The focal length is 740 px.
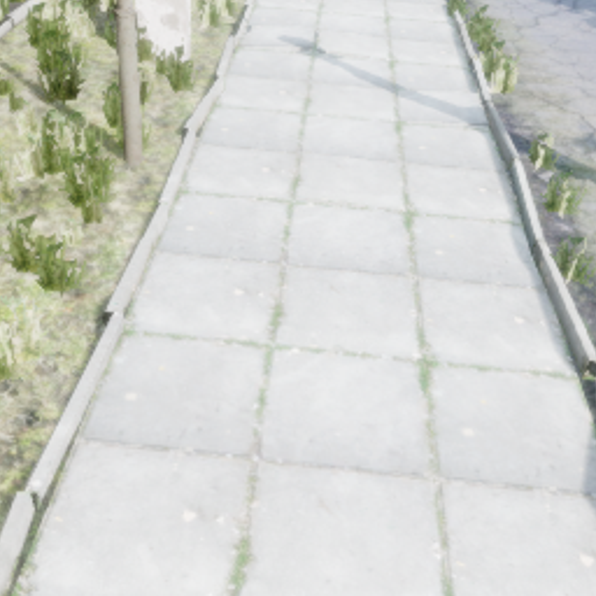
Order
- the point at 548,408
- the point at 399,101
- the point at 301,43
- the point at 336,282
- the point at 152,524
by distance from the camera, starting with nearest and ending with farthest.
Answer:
1. the point at 152,524
2. the point at 548,408
3. the point at 336,282
4. the point at 399,101
5. the point at 301,43

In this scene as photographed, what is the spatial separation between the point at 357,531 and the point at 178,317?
202 centimetres

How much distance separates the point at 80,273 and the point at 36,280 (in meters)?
0.30

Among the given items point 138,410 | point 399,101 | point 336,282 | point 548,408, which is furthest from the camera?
point 399,101

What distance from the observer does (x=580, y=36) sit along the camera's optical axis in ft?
37.2

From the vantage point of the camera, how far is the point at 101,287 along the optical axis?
5261mm

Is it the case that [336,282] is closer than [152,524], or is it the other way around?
[152,524]

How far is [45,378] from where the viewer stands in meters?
4.45

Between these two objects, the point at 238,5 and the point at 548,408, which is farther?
the point at 238,5

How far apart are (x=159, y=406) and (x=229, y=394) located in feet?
1.39

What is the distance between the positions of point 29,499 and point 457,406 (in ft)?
8.25

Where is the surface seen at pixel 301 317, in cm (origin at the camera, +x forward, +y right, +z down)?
(516, 1, 15)

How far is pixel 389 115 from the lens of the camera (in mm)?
8292

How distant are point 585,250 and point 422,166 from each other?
1802 mm

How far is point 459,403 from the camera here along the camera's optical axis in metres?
4.57

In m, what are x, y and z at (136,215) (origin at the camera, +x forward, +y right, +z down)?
(6.12, -1.34, -0.67)

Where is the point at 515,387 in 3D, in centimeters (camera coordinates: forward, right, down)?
(474, 137, 58)

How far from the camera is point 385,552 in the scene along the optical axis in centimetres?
363

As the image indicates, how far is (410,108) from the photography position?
846 cm

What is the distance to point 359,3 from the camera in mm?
11973

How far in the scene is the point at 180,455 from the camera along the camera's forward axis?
4.04 m

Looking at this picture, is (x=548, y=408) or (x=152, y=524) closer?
(x=152, y=524)

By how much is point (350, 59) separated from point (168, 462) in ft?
23.3
